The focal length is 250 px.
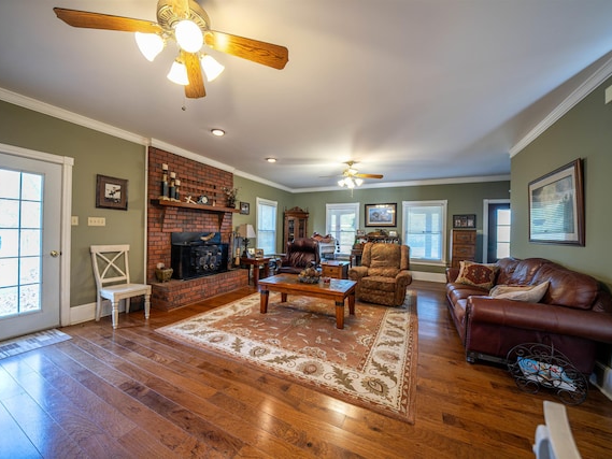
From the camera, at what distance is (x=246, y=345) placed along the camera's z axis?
8.36 feet

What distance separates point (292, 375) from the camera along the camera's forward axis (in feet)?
6.78

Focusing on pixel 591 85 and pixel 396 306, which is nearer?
pixel 591 85

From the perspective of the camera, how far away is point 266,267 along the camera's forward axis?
18.7ft

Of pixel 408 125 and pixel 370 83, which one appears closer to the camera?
pixel 370 83

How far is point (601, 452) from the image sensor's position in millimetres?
1490

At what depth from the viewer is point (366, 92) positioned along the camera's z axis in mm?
2410

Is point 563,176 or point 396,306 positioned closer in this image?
point 563,176

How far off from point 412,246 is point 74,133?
6883 mm

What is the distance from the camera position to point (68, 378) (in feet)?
6.17

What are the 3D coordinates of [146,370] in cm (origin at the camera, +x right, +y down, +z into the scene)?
(-136, 120, 204)

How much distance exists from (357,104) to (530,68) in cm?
137

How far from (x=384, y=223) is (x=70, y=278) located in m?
6.36

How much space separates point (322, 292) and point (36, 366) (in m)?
2.79

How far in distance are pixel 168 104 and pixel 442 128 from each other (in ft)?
10.7

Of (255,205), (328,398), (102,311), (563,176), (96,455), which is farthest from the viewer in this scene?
(255,205)

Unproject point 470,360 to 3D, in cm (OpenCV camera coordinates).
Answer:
(151, 122, 240)

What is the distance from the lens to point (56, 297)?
2.79 m

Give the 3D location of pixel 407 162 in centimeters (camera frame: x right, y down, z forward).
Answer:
(188, -126, 483)

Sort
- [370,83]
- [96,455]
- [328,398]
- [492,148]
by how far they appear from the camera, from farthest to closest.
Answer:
[492,148]
[370,83]
[328,398]
[96,455]

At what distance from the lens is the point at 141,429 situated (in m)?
1.46

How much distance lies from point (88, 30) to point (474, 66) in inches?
112

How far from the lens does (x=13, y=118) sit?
96.2 inches
